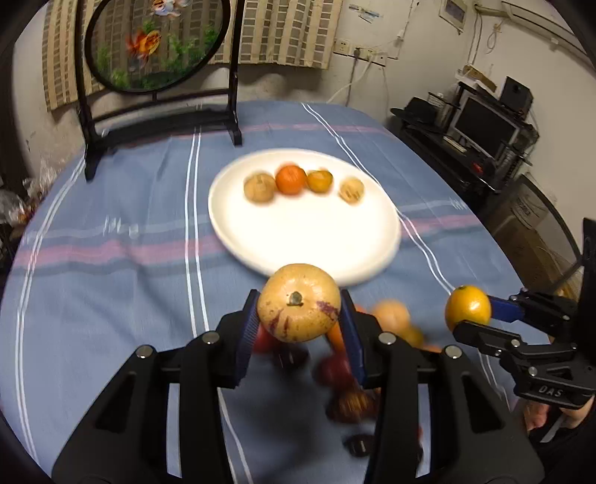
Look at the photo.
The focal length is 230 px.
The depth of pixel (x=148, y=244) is 9.7 inches.
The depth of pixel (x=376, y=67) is 38.3 inches.
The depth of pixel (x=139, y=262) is 8.9 inches.
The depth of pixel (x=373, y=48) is 34.6 inches.
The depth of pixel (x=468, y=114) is 39.6 inches.
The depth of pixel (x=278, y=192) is 13.1 inches.
